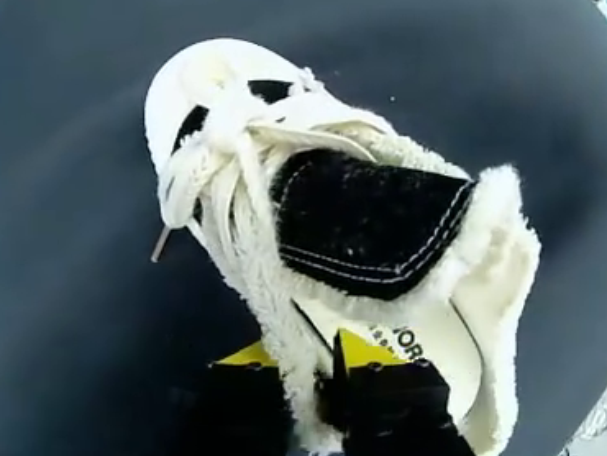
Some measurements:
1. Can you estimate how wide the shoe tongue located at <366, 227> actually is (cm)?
My estimate is 3.3cm.
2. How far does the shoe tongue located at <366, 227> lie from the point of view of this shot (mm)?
Somewhere near 79mm.
